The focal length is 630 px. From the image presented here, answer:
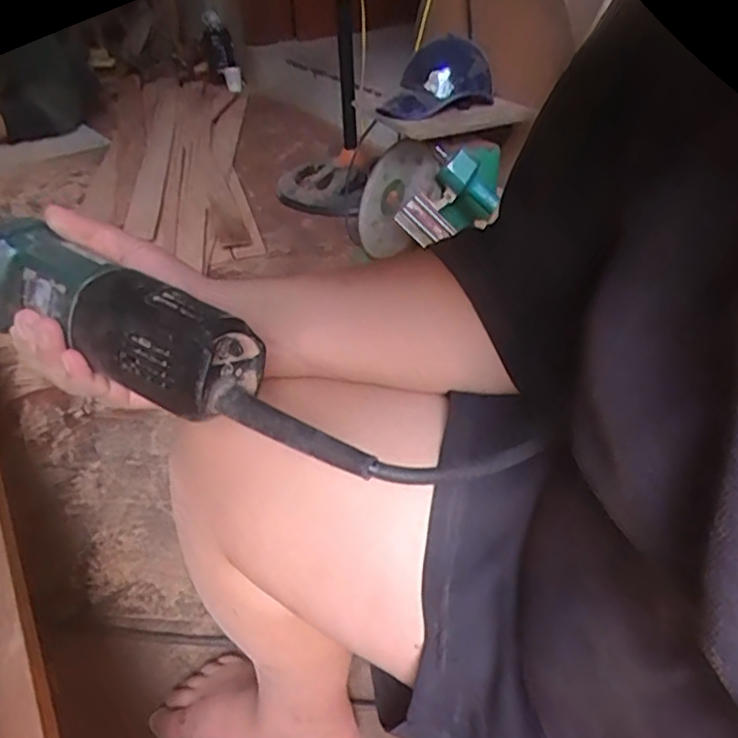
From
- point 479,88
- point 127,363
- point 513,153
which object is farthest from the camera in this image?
point 513,153

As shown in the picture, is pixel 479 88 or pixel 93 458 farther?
pixel 479 88

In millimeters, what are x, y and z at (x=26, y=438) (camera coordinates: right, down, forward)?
(-572, 116, 1056)

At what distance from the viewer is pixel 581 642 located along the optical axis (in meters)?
0.307

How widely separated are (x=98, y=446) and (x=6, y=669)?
50.5 cm

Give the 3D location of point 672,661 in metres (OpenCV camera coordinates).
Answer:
(0.126, 0.122, 0.264)

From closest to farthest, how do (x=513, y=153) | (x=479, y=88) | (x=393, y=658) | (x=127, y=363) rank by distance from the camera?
(x=127, y=363) < (x=393, y=658) < (x=479, y=88) < (x=513, y=153)

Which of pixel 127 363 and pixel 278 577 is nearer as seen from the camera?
pixel 127 363

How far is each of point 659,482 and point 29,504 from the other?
96.5 cm

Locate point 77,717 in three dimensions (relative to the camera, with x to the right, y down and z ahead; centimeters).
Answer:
(-33.7, 40.3, 73.2)

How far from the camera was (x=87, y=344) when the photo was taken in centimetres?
35.8

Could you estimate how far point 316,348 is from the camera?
0.430 m

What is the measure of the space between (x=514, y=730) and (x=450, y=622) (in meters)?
0.075

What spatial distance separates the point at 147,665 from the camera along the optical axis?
31.34 inches

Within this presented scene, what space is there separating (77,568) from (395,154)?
1.156m

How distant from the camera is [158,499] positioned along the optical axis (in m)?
0.994

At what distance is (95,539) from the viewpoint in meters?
0.927

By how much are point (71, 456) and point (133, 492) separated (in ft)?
0.443

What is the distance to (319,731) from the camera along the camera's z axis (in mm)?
651

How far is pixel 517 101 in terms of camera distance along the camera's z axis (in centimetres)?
146.8

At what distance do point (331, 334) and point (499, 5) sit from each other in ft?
4.598

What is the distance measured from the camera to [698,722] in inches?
9.79

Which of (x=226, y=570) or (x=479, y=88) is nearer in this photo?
(x=226, y=570)
